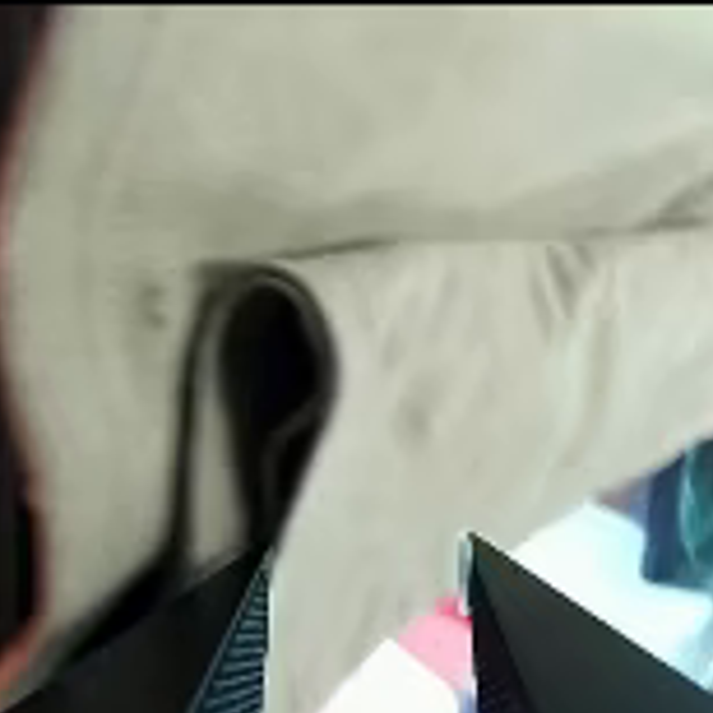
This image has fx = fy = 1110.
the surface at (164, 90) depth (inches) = 6.1
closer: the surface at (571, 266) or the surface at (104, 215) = surface at (104, 215)
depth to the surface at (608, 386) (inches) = 11.7
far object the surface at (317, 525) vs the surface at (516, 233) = surface at (516, 233)
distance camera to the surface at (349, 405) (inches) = 7.3
